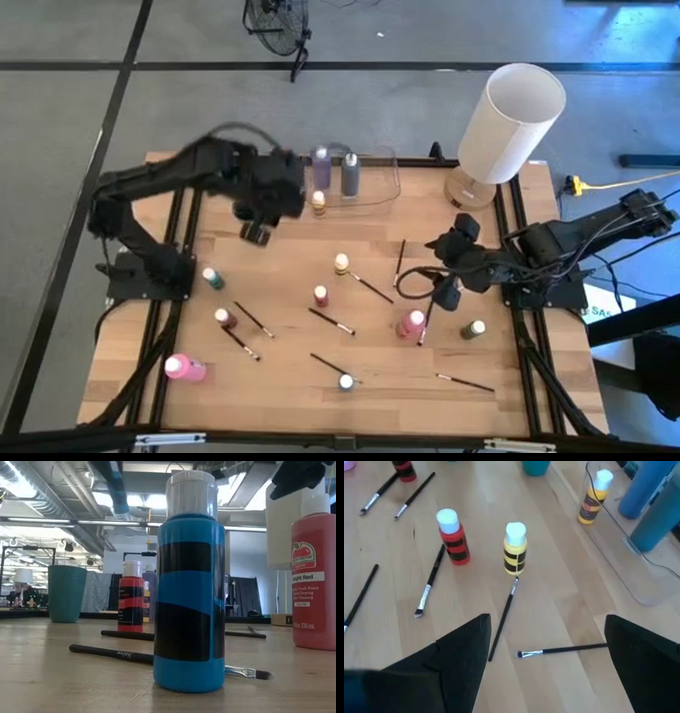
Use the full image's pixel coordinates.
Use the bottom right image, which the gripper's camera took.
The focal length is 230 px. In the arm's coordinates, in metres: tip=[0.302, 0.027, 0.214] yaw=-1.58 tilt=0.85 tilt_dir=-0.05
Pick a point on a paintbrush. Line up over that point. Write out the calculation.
Paintbrush: pixel (562, 650)
Where the gripper would land: (528, 677)
Offset right in the picture ≈ 0.048 m
Offset up in the picture ≈ 0.036 m
Picture right, in the arm's axes = (cos(yaw), sin(yaw)) = (cos(-1.58), sin(-1.58)) = (-0.009, -1.000)
Picture up, in the arm's axes = (-sin(yaw), cos(yaw)) = (1.000, -0.009)
Move = offset right · picture right + offset up · picture up = 0.048 · (-0.009, -1.000) + 0.036 · (1.000, -0.009) = (0.036, -0.048) m
New position = tip + move = (0.302, 0.027) + (0.036, -0.048) = (0.338, -0.021) m
Length of the move = √(0.036² + (-0.048)²) = 0.060 m
Lined up to begin with (within 0.02 m)? 0.060 ≥ 0.02, so no
